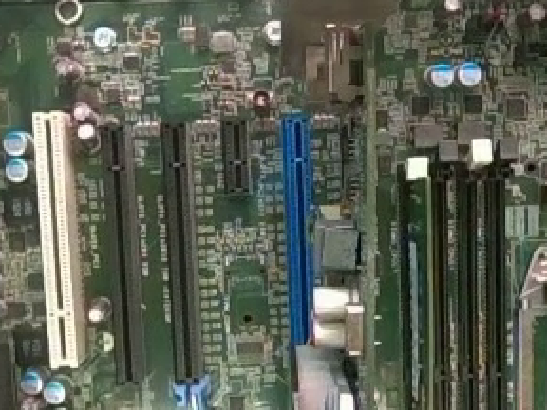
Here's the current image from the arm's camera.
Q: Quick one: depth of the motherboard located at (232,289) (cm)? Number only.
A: 26.3
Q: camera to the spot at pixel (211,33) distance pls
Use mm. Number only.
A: 259
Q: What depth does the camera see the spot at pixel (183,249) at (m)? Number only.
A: 0.261
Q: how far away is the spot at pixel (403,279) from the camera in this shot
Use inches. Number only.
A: 10.3
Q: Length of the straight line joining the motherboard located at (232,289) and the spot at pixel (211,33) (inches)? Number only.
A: 3.5
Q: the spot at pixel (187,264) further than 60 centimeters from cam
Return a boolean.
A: false
